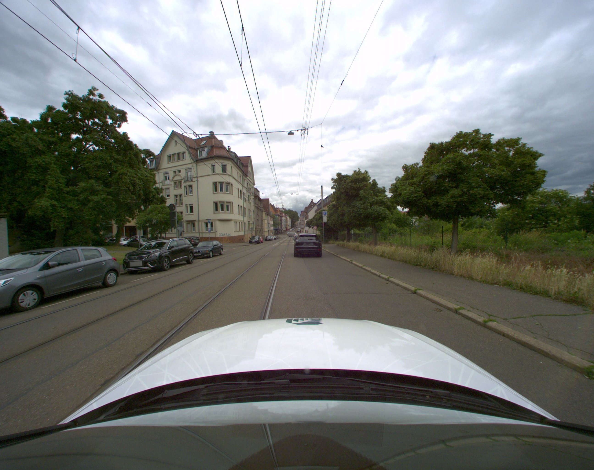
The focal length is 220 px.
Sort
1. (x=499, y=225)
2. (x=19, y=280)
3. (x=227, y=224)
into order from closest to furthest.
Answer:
(x=19, y=280)
(x=499, y=225)
(x=227, y=224)

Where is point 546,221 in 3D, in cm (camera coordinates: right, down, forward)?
(1683, -81, 1522)

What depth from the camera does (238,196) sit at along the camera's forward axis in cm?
4421

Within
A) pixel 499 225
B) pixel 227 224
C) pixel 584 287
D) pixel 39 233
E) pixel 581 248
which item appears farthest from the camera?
pixel 227 224

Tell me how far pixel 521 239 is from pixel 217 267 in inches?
542

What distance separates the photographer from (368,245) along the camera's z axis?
18.6 m

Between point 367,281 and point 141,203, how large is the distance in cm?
1416

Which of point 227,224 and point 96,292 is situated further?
point 227,224

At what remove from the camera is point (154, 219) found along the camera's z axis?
21.2 metres

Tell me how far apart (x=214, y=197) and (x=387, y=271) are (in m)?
35.0

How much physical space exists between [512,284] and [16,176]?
64.0 ft

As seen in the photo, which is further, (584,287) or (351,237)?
(351,237)

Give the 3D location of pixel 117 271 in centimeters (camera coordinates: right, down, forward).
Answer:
(-682, 138, 827)

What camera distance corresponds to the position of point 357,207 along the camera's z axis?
15216mm

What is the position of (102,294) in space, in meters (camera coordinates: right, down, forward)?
(-5.45, 1.64, 6.11)

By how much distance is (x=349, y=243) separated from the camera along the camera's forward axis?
72.5ft

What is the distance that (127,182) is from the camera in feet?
37.0

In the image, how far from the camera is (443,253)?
28.8ft

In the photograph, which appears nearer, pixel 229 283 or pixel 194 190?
pixel 229 283

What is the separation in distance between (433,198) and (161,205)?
79.5 feet

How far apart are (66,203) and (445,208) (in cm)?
1629

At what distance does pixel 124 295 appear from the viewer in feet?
19.1

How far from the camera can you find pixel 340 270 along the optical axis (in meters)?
9.46
